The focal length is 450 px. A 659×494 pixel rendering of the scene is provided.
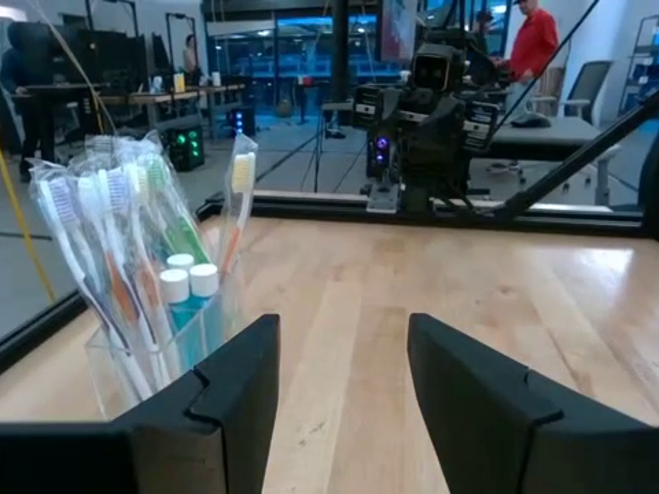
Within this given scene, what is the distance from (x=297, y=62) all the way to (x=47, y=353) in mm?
4758

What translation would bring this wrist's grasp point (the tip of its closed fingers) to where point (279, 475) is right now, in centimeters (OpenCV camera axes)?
(-3.6, 12.9, 17.7)

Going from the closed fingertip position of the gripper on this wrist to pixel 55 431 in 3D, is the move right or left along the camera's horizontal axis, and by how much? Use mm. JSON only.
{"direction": "left", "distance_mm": 25}

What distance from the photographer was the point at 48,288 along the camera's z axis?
2235 mm

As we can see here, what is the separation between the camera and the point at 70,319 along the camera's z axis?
17.74 inches

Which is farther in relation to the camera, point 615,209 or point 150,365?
point 615,209

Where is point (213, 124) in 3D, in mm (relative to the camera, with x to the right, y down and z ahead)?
(-1324, -1396, 4987)

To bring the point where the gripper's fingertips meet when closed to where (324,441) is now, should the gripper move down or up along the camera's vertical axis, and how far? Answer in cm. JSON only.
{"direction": "down", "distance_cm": 11.8}

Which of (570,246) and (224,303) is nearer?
(224,303)

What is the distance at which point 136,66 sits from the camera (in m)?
4.341

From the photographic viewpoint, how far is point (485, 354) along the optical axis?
0.083 m

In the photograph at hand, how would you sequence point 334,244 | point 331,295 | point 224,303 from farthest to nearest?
point 334,244
point 331,295
point 224,303

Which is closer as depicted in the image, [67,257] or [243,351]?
[243,351]

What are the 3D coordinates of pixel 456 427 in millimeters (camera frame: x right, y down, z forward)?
(23, 33, 81)

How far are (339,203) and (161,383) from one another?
1.767ft

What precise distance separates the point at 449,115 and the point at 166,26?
4889mm

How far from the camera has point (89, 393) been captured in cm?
35.2

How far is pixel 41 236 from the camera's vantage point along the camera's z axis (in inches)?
115.13

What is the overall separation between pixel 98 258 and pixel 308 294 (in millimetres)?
268

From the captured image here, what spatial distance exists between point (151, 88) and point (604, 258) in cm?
470.0

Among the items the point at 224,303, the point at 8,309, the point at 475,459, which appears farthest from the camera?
the point at 8,309

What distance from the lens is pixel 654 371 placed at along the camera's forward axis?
0.397 m

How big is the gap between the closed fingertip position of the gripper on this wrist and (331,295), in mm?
408

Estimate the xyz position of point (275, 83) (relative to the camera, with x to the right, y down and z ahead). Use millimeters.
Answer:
(-593, -1772, 4786)

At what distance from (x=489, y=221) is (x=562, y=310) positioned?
260 mm

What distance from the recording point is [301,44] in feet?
15.180

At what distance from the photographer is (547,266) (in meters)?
0.597
